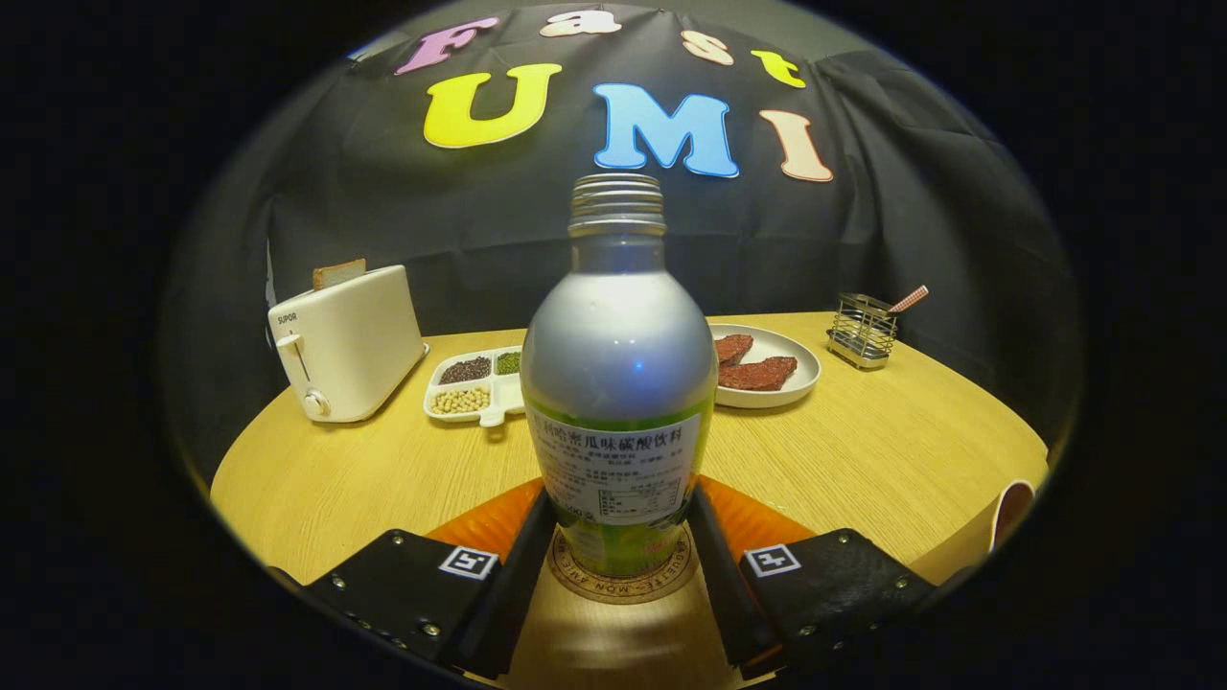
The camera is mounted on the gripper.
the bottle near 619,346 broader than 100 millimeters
no
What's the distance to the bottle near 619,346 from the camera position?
3.0 inches
